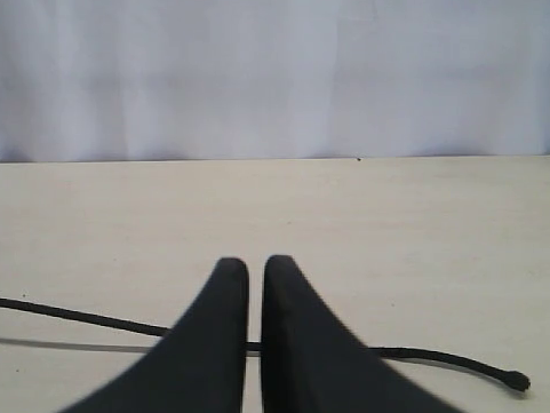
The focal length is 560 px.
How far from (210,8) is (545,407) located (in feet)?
1.636

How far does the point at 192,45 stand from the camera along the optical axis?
65.5 centimetres

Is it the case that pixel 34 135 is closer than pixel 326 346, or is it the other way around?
pixel 326 346

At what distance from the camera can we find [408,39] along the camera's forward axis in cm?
66.9

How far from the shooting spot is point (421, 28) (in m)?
0.663

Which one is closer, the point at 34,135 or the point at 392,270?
the point at 392,270

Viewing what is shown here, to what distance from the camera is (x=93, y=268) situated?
0.518 meters

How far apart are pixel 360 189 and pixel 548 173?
235 millimetres

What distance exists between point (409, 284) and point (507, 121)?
340mm

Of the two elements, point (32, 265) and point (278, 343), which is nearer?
point (278, 343)

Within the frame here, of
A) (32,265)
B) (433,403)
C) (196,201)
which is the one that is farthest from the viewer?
(196,201)

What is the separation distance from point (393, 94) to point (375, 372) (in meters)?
0.662

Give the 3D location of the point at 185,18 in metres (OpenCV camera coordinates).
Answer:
(-0.104, -0.218, 0.638)

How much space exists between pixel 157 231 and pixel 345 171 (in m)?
0.257

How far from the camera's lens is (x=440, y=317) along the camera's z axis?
46.5 cm

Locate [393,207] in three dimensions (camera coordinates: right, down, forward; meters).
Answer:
(0.129, 0.001, 0.626)

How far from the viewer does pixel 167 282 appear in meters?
0.500

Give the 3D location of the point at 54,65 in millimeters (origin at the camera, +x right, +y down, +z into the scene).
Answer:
(-267, -170, 659)

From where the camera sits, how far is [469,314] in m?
0.470

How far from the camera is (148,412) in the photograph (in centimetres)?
6.2

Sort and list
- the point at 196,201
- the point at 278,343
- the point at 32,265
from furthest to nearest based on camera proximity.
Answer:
the point at 196,201
the point at 32,265
the point at 278,343

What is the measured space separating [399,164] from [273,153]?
161mm

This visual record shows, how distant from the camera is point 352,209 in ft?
2.033
